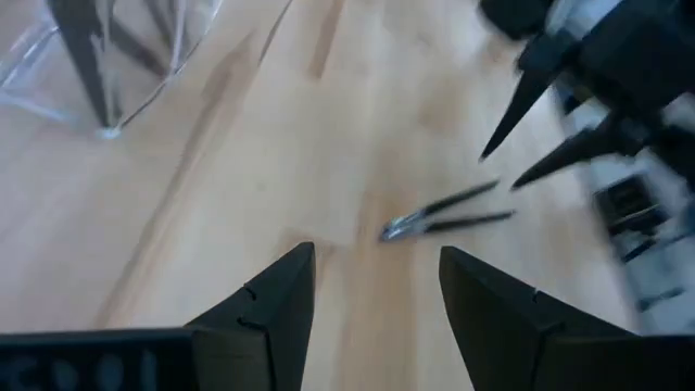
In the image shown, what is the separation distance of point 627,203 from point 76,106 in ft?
1.457

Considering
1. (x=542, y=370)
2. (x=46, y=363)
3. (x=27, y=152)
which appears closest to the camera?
(x=46, y=363)

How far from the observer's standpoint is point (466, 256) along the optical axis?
0.097m

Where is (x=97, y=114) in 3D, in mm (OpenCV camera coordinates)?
(-125, -42, 171)

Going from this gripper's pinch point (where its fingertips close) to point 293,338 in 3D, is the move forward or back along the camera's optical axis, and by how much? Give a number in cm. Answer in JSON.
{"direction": "back", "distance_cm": 3.1}

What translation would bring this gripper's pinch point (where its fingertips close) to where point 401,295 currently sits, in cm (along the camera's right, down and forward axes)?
(2.0, 3.8, 9.9)

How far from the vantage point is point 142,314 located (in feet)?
0.463

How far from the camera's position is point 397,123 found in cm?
29.5

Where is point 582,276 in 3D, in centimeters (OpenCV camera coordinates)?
(21.0, 7.0, 31.6)

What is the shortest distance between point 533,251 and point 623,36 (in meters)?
0.175

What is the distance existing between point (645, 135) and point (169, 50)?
0.305 m

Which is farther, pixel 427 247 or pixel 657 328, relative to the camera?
pixel 657 328

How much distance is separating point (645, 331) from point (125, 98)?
44.1 centimetres

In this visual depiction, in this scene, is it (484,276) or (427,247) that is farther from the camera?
(427,247)

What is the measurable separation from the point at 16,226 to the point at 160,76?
108 millimetres

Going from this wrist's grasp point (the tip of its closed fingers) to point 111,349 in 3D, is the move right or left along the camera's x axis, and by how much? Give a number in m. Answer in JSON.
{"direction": "left", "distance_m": 0.035}

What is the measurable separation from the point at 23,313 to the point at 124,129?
92mm

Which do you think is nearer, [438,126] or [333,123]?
[333,123]

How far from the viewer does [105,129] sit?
171 millimetres

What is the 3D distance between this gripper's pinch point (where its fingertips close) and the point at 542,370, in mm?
55

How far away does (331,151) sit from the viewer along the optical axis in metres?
0.240

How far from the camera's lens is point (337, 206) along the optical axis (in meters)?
0.218

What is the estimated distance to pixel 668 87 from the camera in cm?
17.6

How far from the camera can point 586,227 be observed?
0.368m

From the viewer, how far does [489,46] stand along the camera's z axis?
0.505 meters

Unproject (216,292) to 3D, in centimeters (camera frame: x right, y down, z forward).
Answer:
(-6.1, 4.2, 16.0)

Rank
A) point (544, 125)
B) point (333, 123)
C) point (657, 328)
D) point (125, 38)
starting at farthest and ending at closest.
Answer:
point (544, 125) > point (657, 328) > point (333, 123) > point (125, 38)
